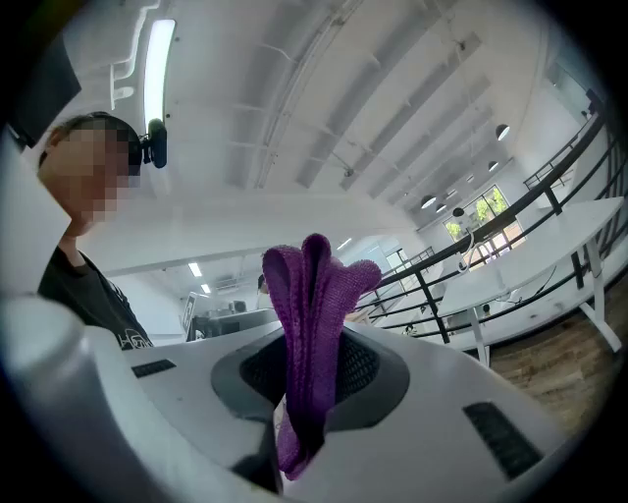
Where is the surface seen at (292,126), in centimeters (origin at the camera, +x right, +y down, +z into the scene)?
(-35.2, -207.7, 207.1)

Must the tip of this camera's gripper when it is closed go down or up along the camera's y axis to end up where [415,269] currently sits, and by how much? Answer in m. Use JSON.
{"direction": "down", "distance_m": 0.166}

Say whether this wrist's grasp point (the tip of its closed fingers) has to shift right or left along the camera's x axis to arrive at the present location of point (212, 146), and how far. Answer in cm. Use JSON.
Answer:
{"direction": "left", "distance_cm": 151.7}

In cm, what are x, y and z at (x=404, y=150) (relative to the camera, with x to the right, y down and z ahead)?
(281.4, -303.9, 365.9)

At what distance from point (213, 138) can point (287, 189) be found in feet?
6.510

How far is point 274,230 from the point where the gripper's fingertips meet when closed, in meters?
3.058

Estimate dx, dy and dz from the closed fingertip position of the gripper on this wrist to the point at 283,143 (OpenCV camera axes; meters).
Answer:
(-0.540, -1.930, 2.186)

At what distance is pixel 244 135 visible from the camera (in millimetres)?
1796

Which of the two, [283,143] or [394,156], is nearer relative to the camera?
[283,143]

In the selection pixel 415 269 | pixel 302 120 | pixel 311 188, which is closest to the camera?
pixel 415 269

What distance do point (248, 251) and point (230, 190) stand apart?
128.6cm

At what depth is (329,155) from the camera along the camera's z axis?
2.858 meters

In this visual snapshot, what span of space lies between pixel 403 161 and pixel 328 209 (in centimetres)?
310.0

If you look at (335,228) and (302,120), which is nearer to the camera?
(302,120)

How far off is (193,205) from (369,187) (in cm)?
518.7

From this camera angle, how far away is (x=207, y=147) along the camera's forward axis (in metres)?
1.674

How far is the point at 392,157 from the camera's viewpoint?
383.4 cm

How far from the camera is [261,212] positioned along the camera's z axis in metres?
2.944

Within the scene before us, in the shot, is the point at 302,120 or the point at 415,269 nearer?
the point at 415,269

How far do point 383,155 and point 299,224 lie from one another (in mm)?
3179

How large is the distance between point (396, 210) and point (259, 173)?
6600 mm

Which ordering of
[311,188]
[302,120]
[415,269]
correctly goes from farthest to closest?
[311,188] → [302,120] → [415,269]

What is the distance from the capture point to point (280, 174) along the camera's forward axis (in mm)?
2917

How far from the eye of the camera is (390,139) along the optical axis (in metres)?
3.014

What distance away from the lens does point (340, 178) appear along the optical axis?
13.335 feet

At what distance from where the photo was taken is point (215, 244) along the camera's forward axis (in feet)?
7.604

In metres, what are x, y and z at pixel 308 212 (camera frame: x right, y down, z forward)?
(-0.131, -0.924, 3.691)
